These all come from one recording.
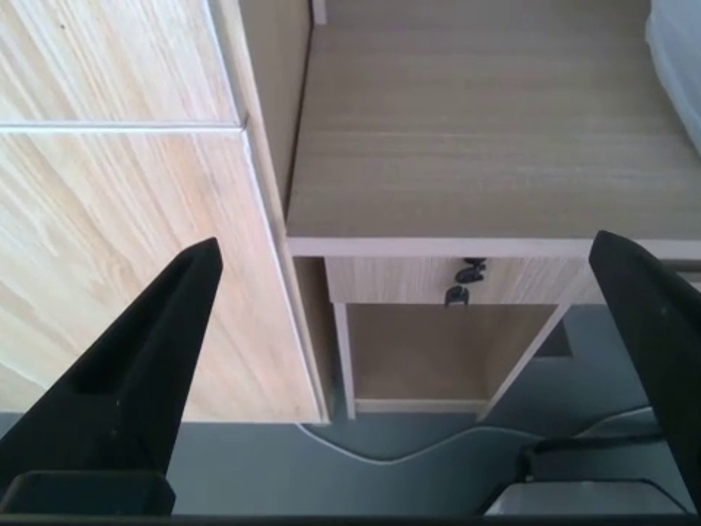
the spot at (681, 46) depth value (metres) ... 0.46
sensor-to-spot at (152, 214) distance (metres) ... 0.41
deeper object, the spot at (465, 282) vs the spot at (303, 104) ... spot at (303, 104)
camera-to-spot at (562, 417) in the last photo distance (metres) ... 1.04
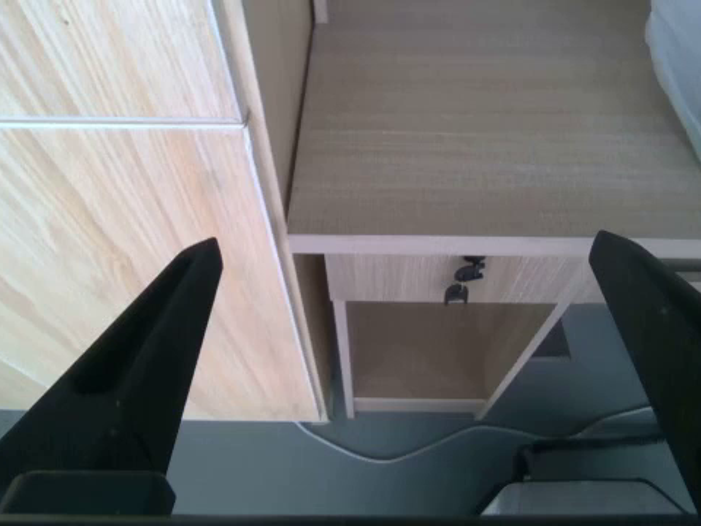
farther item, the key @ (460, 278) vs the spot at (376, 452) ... spot at (376, 452)
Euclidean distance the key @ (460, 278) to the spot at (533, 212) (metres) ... 0.09
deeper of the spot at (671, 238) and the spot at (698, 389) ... spot at (671, 238)
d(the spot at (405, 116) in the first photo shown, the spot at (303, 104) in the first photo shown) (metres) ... 0.11
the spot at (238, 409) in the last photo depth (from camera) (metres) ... 0.91
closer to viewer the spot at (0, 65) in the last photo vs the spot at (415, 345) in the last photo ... spot at (0, 65) in the last photo
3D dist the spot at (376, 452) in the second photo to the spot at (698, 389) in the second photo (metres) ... 0.99
